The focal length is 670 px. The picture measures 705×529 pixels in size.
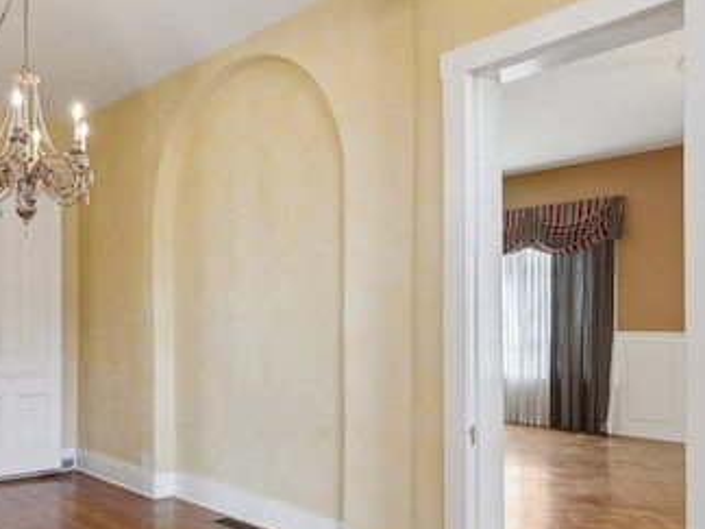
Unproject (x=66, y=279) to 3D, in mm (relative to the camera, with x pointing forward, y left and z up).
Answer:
(5475, 2481, -123)

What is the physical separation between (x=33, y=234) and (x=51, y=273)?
0.35 meters

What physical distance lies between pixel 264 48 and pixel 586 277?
5.00 meters

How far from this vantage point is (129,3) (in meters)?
3.69

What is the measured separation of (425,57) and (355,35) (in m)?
0.52

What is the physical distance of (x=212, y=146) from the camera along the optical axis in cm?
459

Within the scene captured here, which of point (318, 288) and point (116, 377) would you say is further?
point (116, 377)

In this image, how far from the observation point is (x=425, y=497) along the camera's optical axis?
10.1 feet

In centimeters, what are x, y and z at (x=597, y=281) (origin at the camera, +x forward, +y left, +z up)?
(774, -252, -22)

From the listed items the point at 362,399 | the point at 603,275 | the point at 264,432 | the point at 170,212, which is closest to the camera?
the point at 362,399

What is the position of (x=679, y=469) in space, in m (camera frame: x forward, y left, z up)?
(5.94, -2.62, -1.70)

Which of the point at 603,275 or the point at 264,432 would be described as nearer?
the point at 264,432

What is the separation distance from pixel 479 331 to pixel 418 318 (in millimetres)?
305

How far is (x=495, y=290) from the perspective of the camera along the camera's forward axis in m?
3.08

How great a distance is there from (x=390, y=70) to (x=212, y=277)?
1.87m

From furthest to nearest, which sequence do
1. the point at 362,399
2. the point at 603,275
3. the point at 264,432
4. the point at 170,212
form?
1. the point at 603,275
2. the point at 170,212
3. the point at 264,432
4. the point at 362,399

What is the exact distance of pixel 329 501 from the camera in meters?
3.68

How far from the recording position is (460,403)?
296 cm

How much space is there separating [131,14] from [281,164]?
122cm

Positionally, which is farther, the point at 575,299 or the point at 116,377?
the point at 575,299

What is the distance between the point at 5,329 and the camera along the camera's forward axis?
4.98 metres

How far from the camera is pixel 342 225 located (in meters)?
3.73

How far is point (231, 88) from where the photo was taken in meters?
4.47
